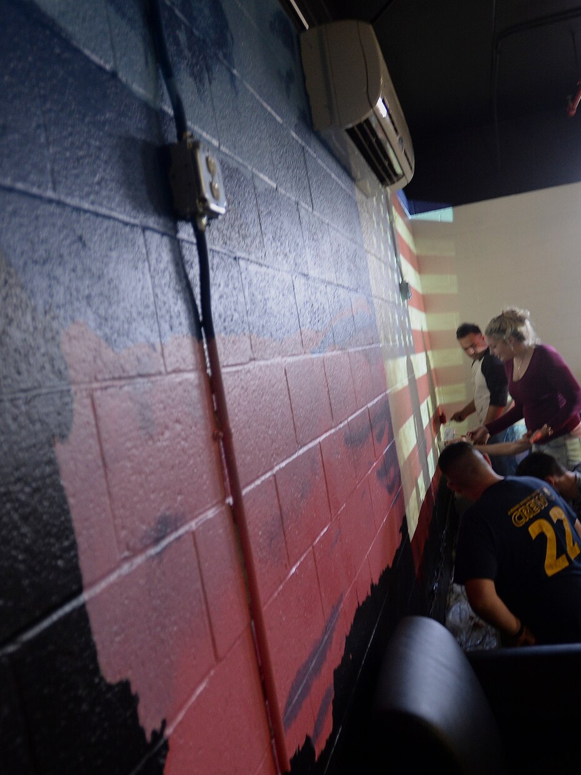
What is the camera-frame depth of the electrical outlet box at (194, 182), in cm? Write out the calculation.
Opposite edges: (187, 134), (199, 217)
Actual size parallel to the image plane ≈ 13.5 cm
Size in pixels = sqrt((199 - 187)^2 + (217 - 134)^2) = 84 px
Focal length ≈ 690 px
Distance from the camera = focal length * actual size / size in pixels = 690 * 13.5 / 84 = 110.9 cm
